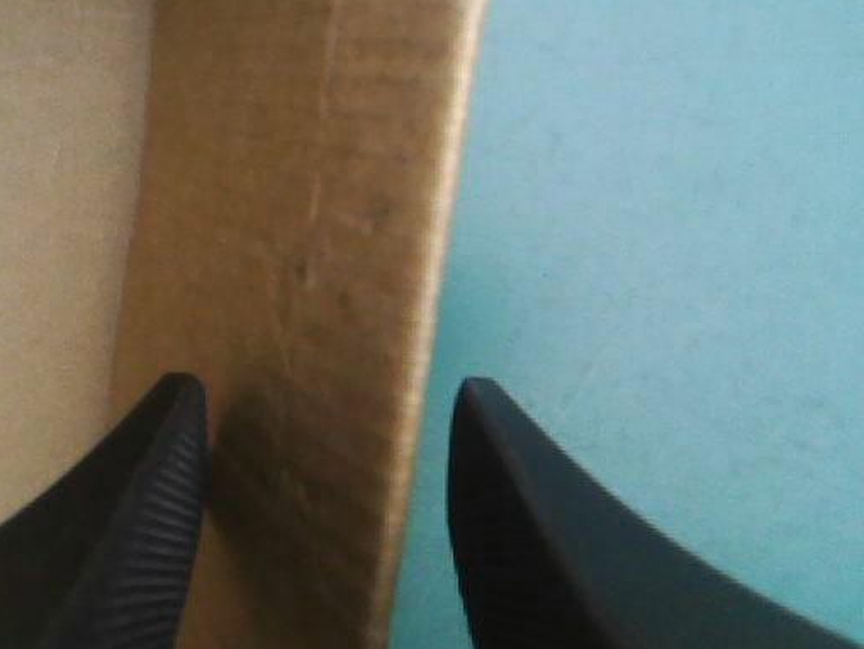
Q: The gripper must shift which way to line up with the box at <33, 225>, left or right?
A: Left, judging by the image.
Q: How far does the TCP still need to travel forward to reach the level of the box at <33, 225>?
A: Close to 0.077 metres.
